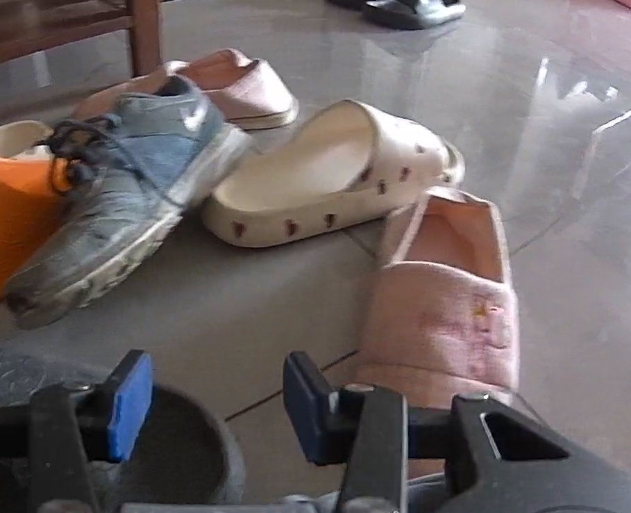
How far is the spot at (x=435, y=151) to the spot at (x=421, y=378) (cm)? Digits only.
22.8
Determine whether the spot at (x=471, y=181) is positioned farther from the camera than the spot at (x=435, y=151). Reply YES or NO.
YES
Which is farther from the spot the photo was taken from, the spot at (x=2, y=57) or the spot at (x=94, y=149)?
spot at (x=2, y=57)
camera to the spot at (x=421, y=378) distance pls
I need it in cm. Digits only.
27.6
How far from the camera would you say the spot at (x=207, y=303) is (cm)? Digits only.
35.7
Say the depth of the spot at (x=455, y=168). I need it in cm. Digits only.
46.6
